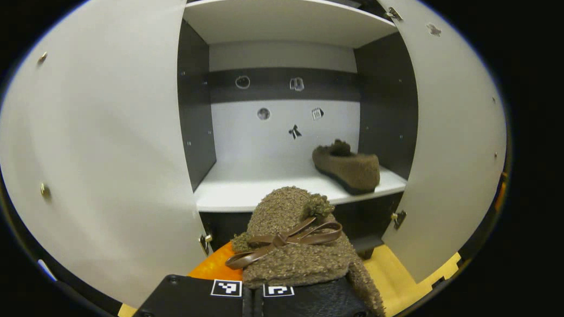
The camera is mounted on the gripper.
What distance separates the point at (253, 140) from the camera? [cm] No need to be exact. 52 cm
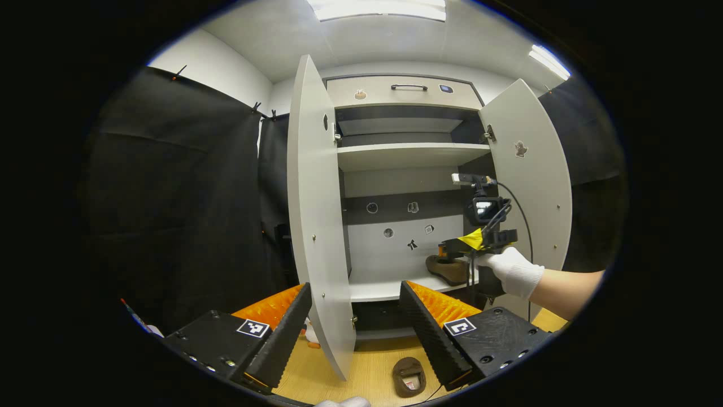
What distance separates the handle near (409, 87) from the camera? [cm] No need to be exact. 43 cm
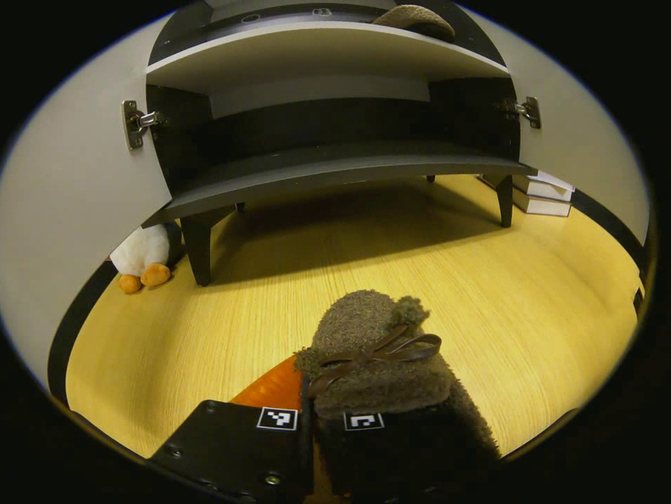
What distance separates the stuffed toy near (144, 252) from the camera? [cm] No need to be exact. 25 cm
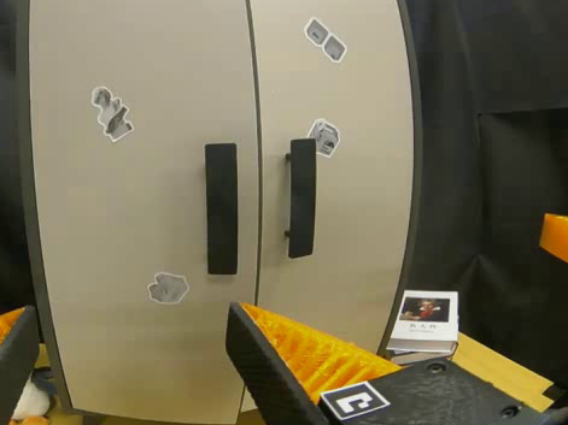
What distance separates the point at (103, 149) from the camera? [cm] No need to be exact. 38 cm
